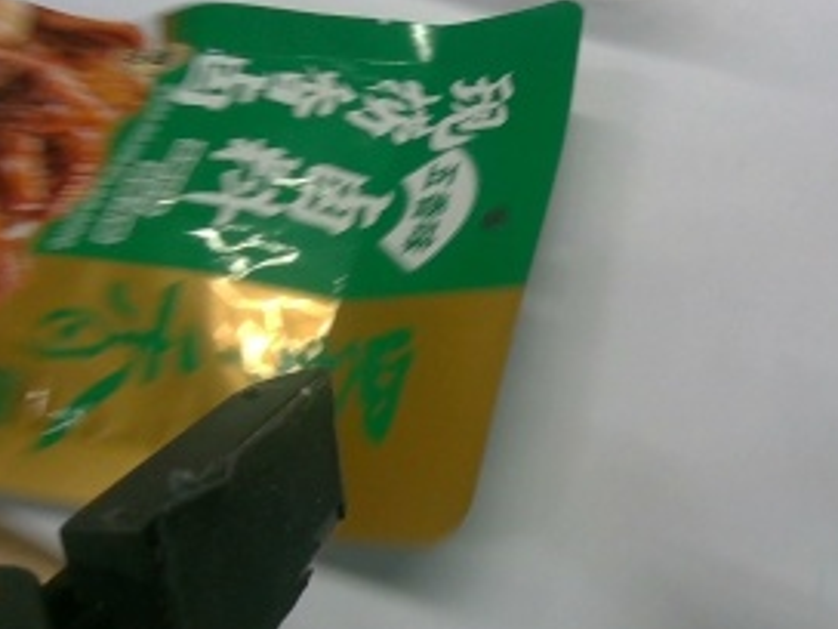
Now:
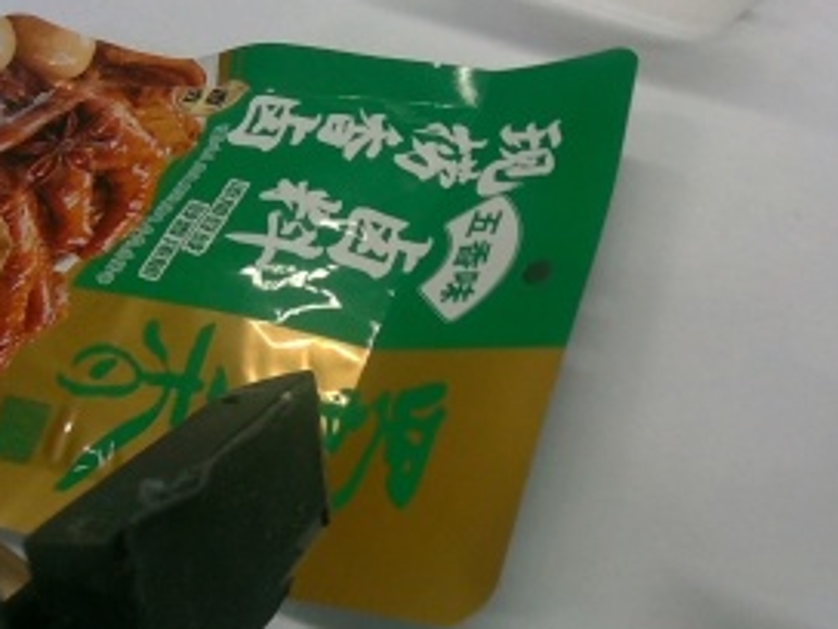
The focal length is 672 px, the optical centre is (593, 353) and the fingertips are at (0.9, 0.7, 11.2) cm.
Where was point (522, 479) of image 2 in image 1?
[489, 409]
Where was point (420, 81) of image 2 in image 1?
[367, 38]
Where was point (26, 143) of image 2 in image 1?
out of view
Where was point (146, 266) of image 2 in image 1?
[104, 229]
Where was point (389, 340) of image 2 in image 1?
[355, 291]
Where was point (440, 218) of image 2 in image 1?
[398, 172]
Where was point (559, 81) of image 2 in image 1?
[506, 35]
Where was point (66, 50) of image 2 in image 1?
out of view
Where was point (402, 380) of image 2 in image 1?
[369, 328]
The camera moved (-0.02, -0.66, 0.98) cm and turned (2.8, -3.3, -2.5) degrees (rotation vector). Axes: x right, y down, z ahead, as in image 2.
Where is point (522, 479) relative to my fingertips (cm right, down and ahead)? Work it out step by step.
Match in image 1: (489, 409)
Lens distortion: small
With the camera's turn undone = (489, 409) rotated by (-2.8, 3.3, 2.5) degrees = (525, 438)
Shift in y = 438 − 479 = -41 px
Pixels from centre = 438 − 353 = 85 px
Depth = (focal length × move down − pixels from centre × move ahead) / shift = (672 × (-0.66) − 85 × 0.98) / (-41) = (-443.52 − 83.3) / (-41) = -526.82 / (-41) = 12.8 cm
Right of the camera = (x − centre x) × depth / focal length = (522 − 593) × 12.8 / 672 = -1.4 cm
Down from the camera = (y − centre y) × depth / focal length = (479 − 353) × 12.8 / 672 = 2.4 cm
Offset = (right, down, depth) − fingertips = (-1.4, 2.4, 12.8) − (0.9, 0.7, 11.2) = (-2.3, 1.7, 1.6) cm
Between the fingers? no
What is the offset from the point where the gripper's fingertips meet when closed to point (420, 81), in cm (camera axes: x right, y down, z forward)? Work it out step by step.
Match in image 1: (367, 38)
Lens distortion: small
With the camera's turn undone = (367, 38) rotated by (-2.8, 3.3, 2.5) degrees = (426, 74)
Shift in y = 74 − 81 = -7 px, too small to triangulate
Depth by eye ≈ 21.4 cm
Right of the camera = (x − centre x) × depth / focal length = (420 − 593) × 21.4 / 672 = -5.5 cm
Down from the camera = (y − centre y) × depth / focal length = (81 − 353) × 21.4 / 672 = -8.7 cm
Offset = (right, down, depth) − fingertips = (-5.5, -8.7, 21.4) − (0.9, 0.7, 11.2) = (-6.4, -9.4, 10.2) cm
Between the fingers? no
